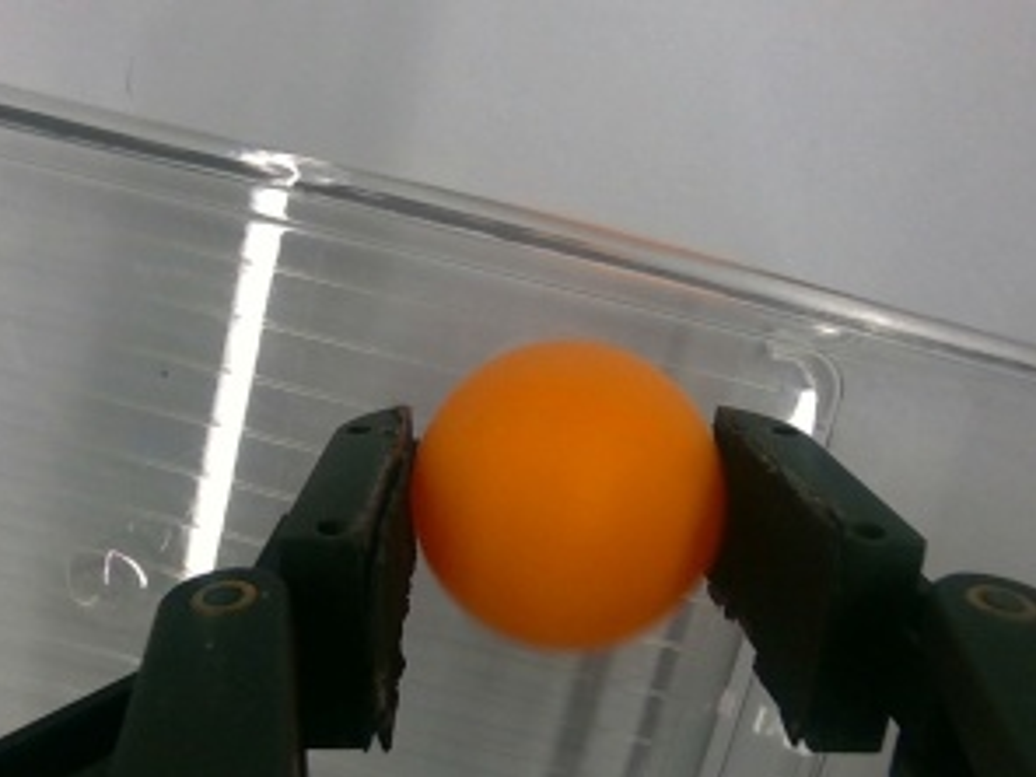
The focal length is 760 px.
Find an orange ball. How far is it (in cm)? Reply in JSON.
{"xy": [565, 498], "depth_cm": 7.6}
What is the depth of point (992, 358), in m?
0.141
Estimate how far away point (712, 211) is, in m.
0.139
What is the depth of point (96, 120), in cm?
14.5
